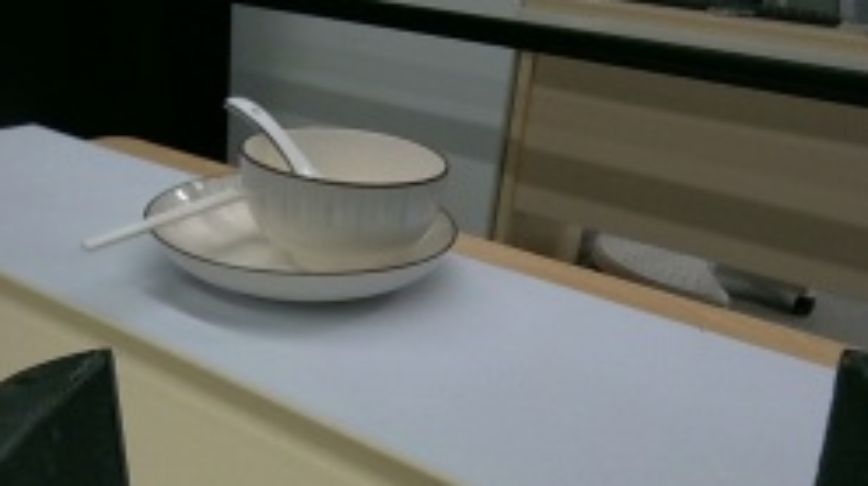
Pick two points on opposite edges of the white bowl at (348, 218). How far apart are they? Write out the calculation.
Physical size ≈ 9.7 cm
Opposite edges: (250, 199), (435, 199)
Size in the image = 435 - 250 = 185 px
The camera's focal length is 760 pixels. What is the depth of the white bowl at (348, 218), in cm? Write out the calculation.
Depth = focal length × physical size / size in the image = 760 × 9.7 / 185 = 39.8 cm
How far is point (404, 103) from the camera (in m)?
1.573
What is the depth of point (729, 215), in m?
1.331
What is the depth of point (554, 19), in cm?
127.9
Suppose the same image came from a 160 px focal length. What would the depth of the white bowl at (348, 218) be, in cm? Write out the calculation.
Depth = focal length × physical size / size in the image = 160 × 9.7 / 185 = 8.4 cm
